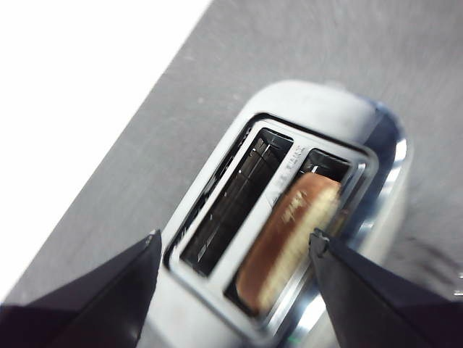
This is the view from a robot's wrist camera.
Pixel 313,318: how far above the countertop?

177 mm

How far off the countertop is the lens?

433 mm

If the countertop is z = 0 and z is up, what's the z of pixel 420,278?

0 mm

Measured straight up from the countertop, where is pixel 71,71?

148 mm

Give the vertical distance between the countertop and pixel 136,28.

100 mm

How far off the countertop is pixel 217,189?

181 mm

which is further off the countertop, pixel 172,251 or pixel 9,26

pixel 9,26

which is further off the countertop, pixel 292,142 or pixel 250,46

pixel 292,142

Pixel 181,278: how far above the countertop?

185 mm

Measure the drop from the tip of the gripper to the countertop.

312 mm

